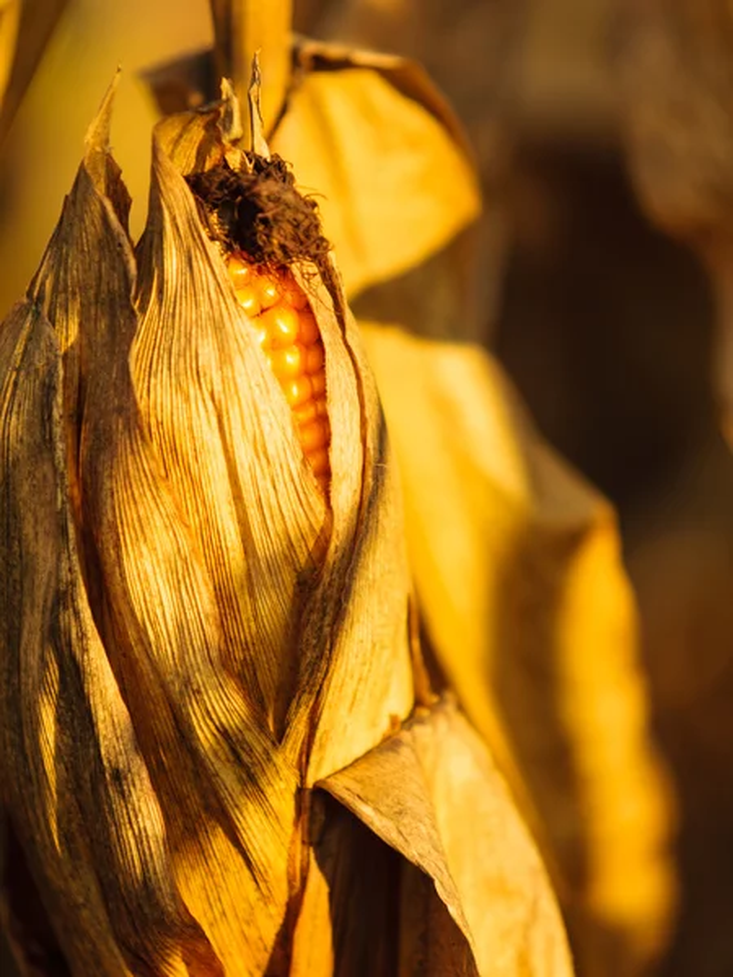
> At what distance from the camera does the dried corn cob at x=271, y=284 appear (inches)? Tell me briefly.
Roughly 18.1 in from the viewpoint.
